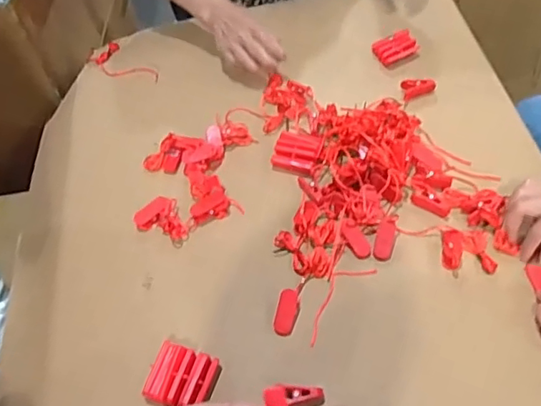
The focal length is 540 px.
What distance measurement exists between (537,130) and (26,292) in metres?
0.743

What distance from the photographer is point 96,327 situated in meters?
0.625

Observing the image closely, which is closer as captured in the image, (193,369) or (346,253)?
(193,369)

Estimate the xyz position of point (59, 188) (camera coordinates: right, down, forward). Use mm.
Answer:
(-304, -21, 784)

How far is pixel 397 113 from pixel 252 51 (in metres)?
0.237

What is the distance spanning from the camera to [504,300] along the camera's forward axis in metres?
0.597

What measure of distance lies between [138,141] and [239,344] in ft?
1.150

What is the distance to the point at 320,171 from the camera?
70.8 centimetres

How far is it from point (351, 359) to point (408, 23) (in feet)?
1.887

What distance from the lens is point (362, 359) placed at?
58.9 cm

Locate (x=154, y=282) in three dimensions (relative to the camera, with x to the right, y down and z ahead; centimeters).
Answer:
(-14.0, 9.6, 65.2)

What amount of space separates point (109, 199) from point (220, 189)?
0.506ft

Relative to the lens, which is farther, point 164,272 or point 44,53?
point 44,53

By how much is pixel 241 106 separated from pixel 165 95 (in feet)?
0.407

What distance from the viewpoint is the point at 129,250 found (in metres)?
0.681

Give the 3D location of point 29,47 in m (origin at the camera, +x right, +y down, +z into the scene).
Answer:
(-0.430, -0.278, 0.969)

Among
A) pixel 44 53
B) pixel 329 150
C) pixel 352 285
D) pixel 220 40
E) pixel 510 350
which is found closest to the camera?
pixel 510 350

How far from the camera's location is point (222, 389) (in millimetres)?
581

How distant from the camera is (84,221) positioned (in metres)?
0.715

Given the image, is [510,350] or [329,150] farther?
[329,150]

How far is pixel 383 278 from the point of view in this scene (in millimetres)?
631

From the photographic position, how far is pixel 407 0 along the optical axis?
935mm

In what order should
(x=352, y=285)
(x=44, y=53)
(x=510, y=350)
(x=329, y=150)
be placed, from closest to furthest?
(x=510, y=350) → (x=352, y=285) → (x=329, y=150) → (x=44, y=53)
